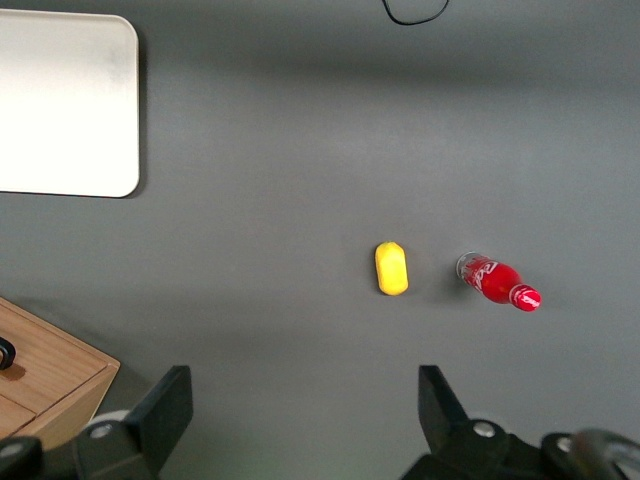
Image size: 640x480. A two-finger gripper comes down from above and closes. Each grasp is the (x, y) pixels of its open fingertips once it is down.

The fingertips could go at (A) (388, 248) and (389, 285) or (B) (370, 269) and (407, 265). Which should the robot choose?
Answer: B

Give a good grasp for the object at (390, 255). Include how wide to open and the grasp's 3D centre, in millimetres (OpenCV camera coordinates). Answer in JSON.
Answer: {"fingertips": [[369, 270], [409, 263]], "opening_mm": 62, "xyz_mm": [100, 41, 595]}

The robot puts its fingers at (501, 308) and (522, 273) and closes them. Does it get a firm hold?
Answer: Yes

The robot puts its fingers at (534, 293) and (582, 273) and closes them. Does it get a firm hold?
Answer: No

